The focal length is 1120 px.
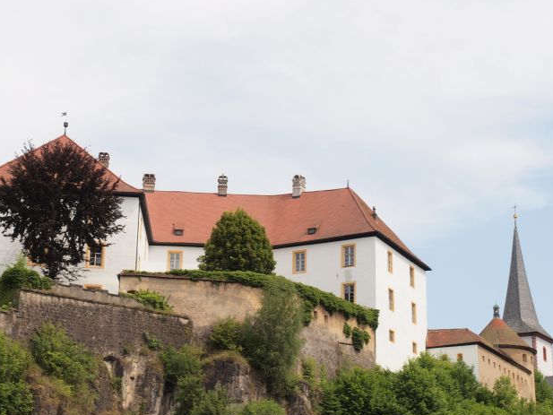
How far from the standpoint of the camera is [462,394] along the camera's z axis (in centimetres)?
5960

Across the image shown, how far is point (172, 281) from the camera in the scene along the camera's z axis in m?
49.5

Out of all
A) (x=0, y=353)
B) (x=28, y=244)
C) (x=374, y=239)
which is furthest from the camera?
(x=374, y=239)

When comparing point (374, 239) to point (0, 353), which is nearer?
point (0, 353)

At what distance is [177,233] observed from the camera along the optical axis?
6477 centimetres

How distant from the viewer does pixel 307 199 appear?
6818 cm

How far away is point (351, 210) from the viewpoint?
64.1 m

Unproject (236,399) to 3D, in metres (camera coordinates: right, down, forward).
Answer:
(-1.65, 7.84, 45.73)

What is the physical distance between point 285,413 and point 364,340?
452 inches

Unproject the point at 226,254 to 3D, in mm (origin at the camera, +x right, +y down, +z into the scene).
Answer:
(-2449, 2275, 54660)

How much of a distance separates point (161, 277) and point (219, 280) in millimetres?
2587

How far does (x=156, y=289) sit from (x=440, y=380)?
51.6 feet

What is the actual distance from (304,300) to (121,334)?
1098 cm

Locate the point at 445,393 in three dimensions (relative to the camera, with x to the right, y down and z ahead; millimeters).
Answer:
(8120, 8939, 53798)

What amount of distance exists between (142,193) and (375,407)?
15583 mm

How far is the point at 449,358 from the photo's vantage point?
6484 centimetres

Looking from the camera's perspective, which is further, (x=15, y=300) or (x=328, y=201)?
(x=328, y=201)

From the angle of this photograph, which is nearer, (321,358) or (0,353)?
(0,353)

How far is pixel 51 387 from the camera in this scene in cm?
4019

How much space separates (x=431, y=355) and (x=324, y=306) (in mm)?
10509

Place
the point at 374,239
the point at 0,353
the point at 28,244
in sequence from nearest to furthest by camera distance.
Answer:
the point at 0,353 → the point at 28,244 → the point at 374,239

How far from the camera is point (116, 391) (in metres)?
43.7

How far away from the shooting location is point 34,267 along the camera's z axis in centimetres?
5094
